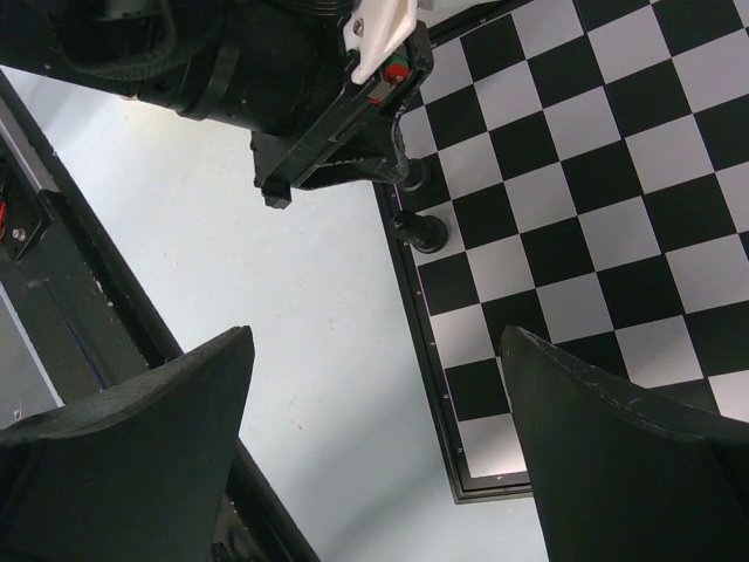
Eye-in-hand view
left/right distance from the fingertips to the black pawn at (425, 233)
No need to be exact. Right by 3 centimeters
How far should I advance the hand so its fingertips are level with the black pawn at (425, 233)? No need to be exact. Around 12 centimeters
